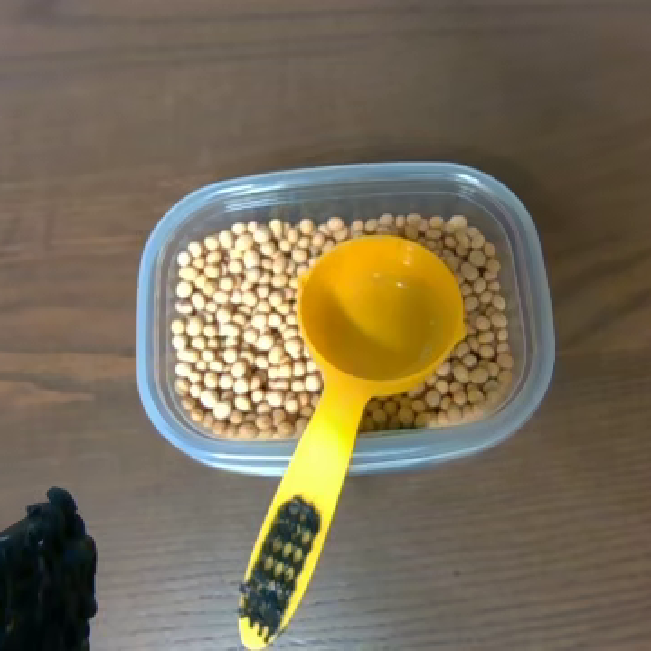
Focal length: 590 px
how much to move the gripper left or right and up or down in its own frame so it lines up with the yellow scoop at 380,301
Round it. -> 1 centimetre to the right; 2 centimetres down
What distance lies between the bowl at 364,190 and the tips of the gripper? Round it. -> 18 centimetres
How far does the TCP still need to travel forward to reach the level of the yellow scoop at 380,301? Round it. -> 15 centimetres
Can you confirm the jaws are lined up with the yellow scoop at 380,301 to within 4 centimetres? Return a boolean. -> true
